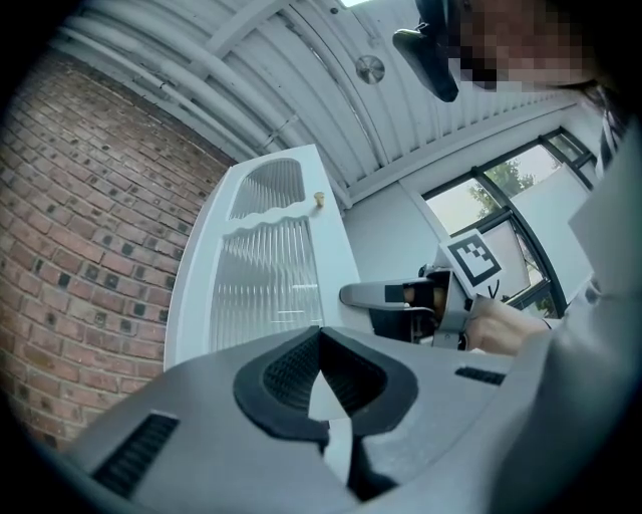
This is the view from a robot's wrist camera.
Comparing the spot at x=320, y=133 and the spot at x=425, y=196, the more distant object is the spot at x=425, y=196.
From the camera's viewpoint, the closer of the spot at x=417, y=231 and the spot at x=371, y=182 is the spot at x=417, y=231.
The direct distance between the spot at x=425, y=179 and the spot at x=425, y=196 works out to 0.25 m.
The depth at the spot at x=406, y=162 is 1.48 m.
The spot at x=425, y=179 lies at roughly 1.50 m from the camera.
In this image, the depth of the spot at x=424, y=232 is roughly 1.27 m.
From the spot at x=424, y=232 to the spot at x=406, y=162 it is 0.90 m.
In the real scene, the spot at x=417, y=231 and the spot at x=371, y=182 are separated by 0.82 m, point to point.
